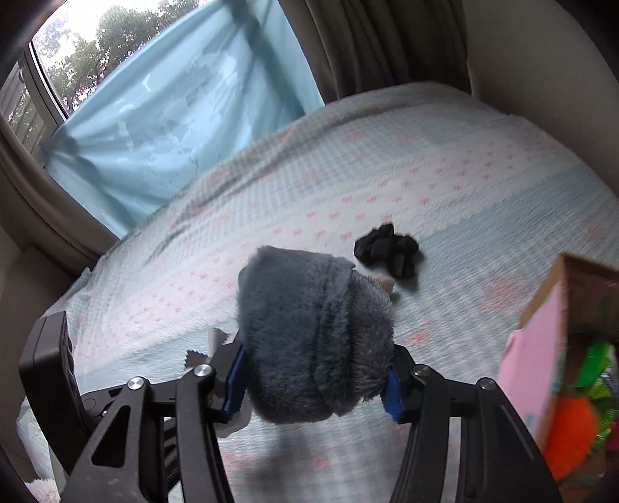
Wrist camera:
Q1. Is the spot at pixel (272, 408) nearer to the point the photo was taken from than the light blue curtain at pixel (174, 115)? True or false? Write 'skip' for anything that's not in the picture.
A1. True.

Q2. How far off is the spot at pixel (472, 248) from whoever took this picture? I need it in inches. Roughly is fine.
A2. 9

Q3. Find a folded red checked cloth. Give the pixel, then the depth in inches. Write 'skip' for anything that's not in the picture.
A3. skip

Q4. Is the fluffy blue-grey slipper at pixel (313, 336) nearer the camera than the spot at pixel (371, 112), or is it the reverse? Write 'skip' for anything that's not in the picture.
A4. fluffy blue-grey slipper at pixel (313, 336)

